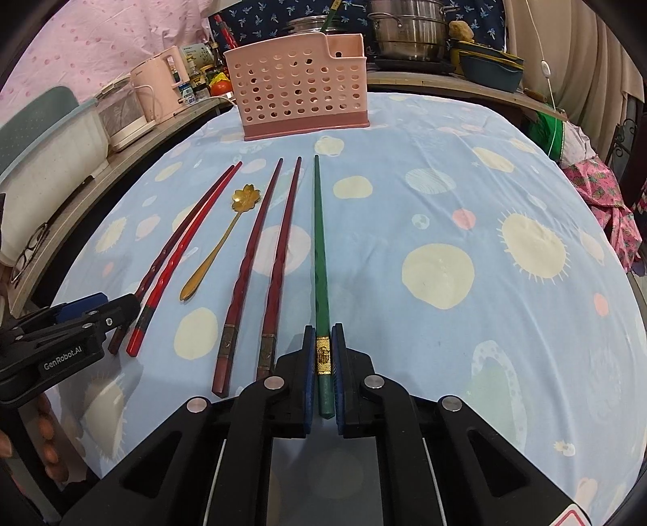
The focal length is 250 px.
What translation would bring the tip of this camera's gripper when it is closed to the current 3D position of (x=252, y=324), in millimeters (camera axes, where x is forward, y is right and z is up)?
(7, -42, 7)

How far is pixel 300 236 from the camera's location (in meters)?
0.175

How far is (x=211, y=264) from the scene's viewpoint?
6.74 inches

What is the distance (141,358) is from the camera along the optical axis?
12.8 cm

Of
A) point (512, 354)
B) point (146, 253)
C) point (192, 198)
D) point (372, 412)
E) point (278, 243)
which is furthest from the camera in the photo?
point (192, 198)

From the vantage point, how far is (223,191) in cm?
23.7

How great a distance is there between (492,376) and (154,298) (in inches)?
8.77

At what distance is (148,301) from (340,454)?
166mm

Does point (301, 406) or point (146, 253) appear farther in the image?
point (146, 253)

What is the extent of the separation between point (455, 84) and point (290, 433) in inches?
30.53

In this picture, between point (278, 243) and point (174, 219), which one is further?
point (174, 219)

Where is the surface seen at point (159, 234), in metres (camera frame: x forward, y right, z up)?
(0.210, -0.166, 0.038)

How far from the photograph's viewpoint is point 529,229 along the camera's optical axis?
0.151 meters

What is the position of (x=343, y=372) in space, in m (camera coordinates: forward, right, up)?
(0.082, 0.006, -0.035)

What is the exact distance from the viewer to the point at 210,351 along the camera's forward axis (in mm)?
128

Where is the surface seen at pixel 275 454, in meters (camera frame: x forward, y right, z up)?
(0.090, -0.023, -0.083)

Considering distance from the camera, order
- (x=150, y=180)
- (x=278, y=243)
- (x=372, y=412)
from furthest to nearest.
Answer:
1. (x=150, y=180)
2. (x=278, y=243)
3. (x=372, y=412)

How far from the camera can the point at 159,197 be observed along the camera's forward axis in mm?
264

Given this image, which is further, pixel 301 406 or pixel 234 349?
pixel 234 349

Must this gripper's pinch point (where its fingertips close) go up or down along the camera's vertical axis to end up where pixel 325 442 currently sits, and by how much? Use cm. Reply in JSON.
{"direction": "down", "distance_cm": 3.9}

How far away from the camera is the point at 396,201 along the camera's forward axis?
0.186 metres

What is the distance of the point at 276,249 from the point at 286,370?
0.332 feet

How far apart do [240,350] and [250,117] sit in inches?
12.76

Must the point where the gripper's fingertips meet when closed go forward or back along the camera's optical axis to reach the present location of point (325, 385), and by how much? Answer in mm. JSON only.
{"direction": "back", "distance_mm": 26}

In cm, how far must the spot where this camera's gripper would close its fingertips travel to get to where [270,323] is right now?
3.2

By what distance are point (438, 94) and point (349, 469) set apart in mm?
770

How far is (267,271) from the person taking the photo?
0.523 feet
